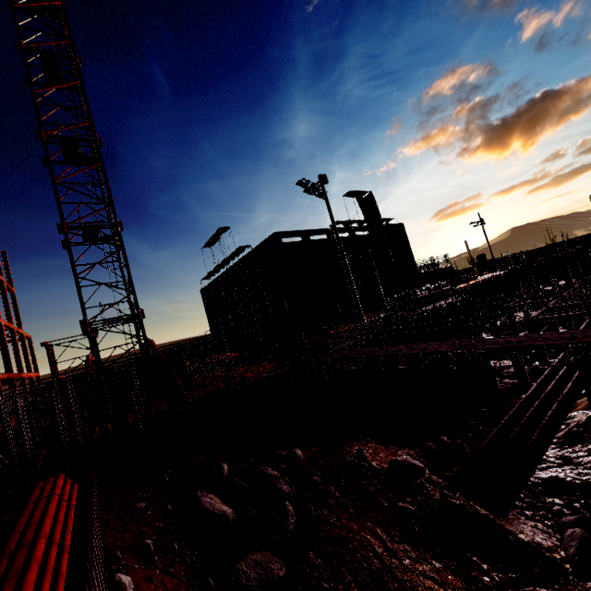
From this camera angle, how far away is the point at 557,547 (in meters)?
9.34

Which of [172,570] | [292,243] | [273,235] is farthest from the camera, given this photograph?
[292,243]

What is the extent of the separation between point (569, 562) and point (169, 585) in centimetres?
1039

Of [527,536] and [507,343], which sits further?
[527,536]

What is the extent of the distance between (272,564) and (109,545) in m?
3.96

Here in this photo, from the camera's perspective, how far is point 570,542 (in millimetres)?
8445

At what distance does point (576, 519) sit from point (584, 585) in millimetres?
2369

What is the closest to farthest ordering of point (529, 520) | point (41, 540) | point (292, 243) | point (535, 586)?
point (41, 540), point (535, 586), point (529, 520), point (292, 243)

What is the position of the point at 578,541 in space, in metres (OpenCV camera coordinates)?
(7.82, 6.80, 8.16)

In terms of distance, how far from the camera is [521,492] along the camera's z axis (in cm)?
1138

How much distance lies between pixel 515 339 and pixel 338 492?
7972 mm

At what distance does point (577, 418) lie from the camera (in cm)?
1612

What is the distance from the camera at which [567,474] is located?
12.9 meters

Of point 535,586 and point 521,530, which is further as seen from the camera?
point 521,530

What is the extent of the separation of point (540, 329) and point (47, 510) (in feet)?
139

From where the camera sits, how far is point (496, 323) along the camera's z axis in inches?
1275

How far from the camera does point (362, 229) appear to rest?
3762cm

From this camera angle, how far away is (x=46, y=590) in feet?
9.52

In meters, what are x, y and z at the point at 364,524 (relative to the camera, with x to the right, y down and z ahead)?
(2.22, 7.42, 9.55)

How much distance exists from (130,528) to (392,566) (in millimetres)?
7185

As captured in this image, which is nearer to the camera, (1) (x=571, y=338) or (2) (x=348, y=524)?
(1) (x=571, y=338)

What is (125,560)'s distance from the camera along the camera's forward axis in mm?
6781

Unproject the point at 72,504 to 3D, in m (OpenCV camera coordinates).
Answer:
(-3.74, 3.51, 4.96)
